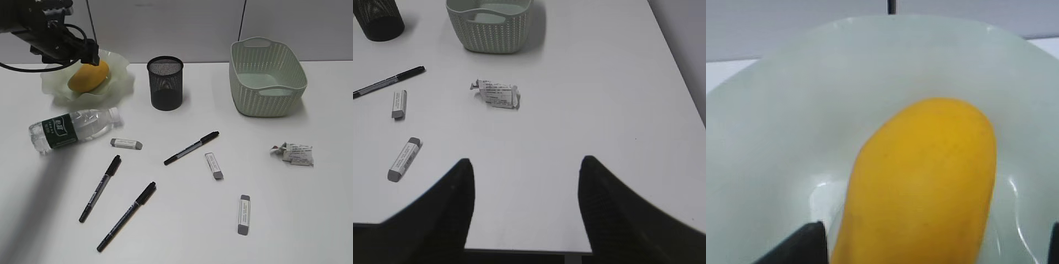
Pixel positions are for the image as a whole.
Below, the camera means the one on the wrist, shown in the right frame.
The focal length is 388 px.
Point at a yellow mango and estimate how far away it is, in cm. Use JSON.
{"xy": [921, 209], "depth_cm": 15.6}
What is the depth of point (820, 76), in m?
0.181
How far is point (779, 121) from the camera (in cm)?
18.0
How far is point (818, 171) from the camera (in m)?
0.200
